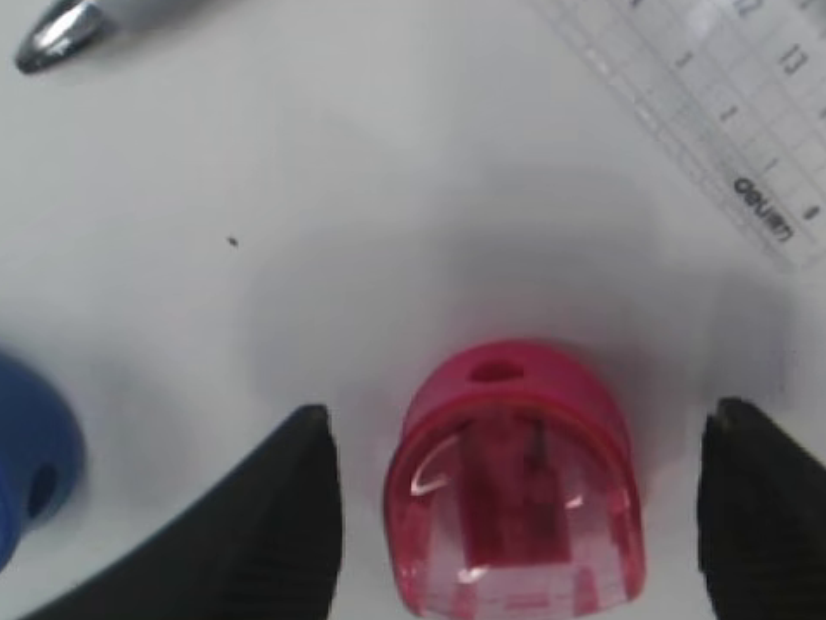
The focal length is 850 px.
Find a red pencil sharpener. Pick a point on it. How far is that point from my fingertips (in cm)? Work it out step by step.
Where the fingertips would meet: pixel (516, 427), depth ≈ 12.1 cm
Red pencil sharpener: pixel (512, 491), depth ≈ 12.0 cm
Forward = object depth − fingertip depth = 12.0 − 12.1 = -0.1 cm
Right of the fingertips ≈ -0.1 cm
Down from the fingertips ≈ 0.9 cm
Straight-line distance = √(forward² + right² + down²) = √((-0.1)² + (-0.1)² + 0.9²) = 0.9 cm
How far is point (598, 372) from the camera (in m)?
0.131
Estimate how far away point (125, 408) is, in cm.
13.7
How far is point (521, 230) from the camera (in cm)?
12.5
